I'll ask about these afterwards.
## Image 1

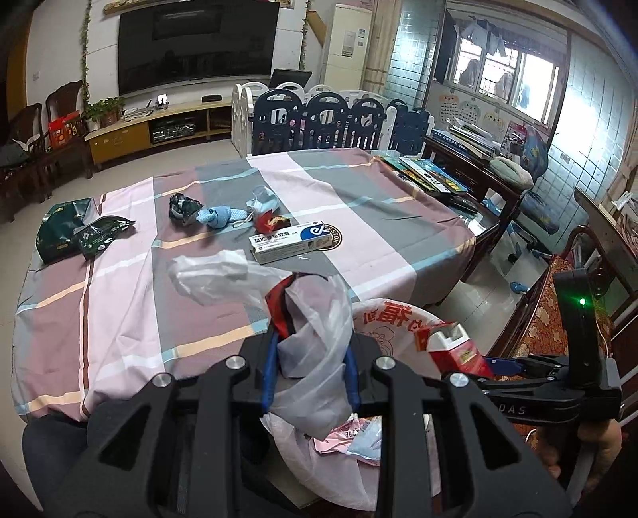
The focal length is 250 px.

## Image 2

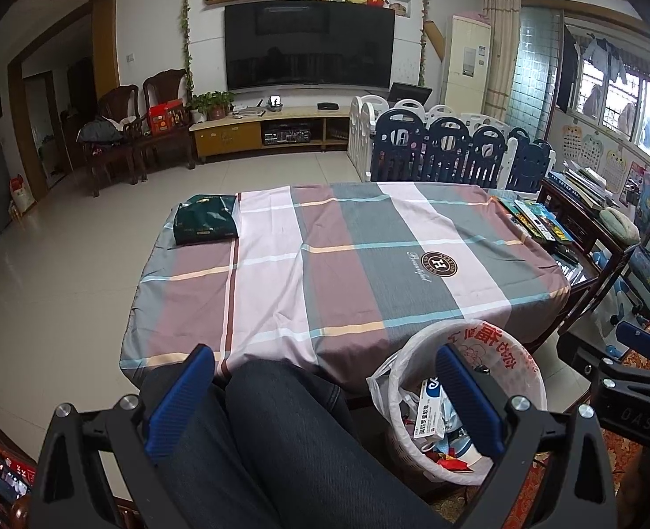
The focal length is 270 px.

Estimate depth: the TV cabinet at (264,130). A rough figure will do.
roughly 222 centimetres
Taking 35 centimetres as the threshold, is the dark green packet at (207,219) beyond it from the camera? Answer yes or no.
yes
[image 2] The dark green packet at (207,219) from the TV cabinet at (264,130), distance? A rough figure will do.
roughly 202 centimetres
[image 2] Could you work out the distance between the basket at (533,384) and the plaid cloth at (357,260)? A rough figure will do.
roughly 42 centimetres
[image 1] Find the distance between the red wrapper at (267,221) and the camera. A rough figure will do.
roughly 40 centimetres
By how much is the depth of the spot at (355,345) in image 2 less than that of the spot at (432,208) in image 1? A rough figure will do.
17 centimetres
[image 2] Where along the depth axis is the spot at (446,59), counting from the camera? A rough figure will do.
roughly 205 centimetres
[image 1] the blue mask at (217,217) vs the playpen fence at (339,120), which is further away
the playpen fence
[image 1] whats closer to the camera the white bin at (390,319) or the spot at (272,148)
the white bin at (390,319)
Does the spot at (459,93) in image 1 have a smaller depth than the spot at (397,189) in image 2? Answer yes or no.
no
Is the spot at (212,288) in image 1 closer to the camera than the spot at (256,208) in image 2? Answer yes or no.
yes
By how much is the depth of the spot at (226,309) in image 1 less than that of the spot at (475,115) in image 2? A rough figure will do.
188 centimetres
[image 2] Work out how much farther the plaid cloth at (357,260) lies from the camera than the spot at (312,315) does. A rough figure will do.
roughly 11 centimetres
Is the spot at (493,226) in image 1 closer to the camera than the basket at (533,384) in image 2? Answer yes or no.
no
